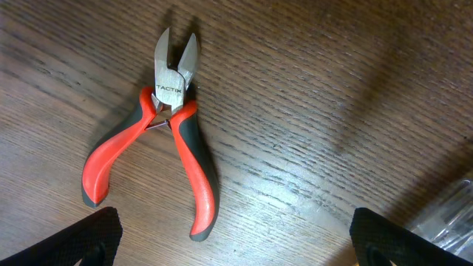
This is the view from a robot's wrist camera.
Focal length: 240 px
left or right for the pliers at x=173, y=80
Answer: left
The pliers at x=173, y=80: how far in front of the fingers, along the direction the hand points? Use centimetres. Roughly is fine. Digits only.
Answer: 2
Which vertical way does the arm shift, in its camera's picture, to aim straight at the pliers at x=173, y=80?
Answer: up
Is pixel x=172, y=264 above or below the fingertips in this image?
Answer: below
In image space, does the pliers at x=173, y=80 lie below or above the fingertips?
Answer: above
